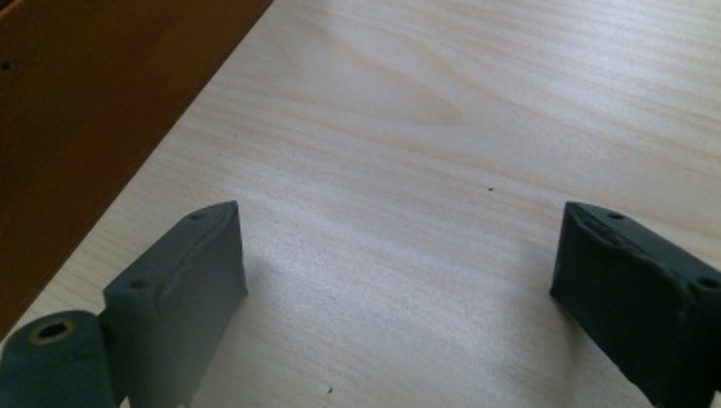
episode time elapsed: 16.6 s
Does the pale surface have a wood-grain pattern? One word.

Yes

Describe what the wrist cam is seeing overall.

Two dark gripper fingers reach in from the lower left and right, held apart over a pale wood-grain surface. A brown wooden piece or edge cuts diagonally across the upper left corner. The surface is otherwise bare apart from a couple of tiny dark specks.

What's the z-distance of the surface at column 437, row 243 from the camera?

roughly 11.0 centimeters

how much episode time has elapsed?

16.6 s

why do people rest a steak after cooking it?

Resting lets the juices settle so less runs out when you cut it.

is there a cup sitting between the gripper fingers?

No, nothing there.

What's the distance to the point @ column 65, row 117 from the camera position?

roughly 9.9 centimeters

